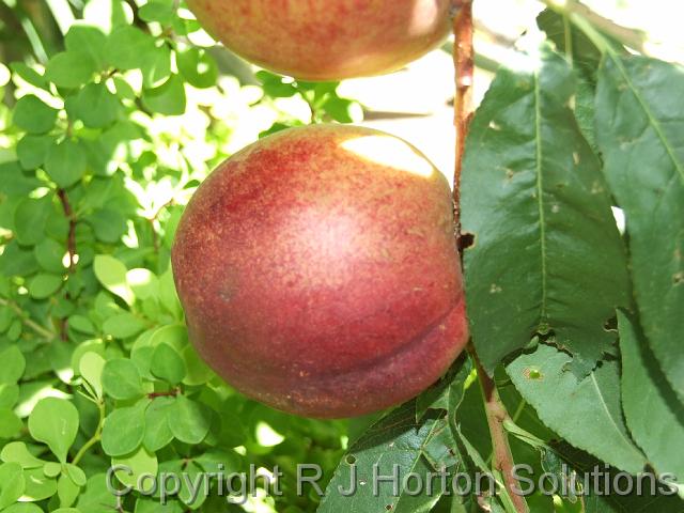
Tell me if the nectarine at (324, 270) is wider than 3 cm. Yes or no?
yes

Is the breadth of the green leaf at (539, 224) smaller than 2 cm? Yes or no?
no

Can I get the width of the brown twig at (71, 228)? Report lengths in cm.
0.2

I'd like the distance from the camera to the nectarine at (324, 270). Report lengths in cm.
31.1

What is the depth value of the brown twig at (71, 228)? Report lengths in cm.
46.1

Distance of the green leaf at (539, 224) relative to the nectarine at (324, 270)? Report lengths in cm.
5.2

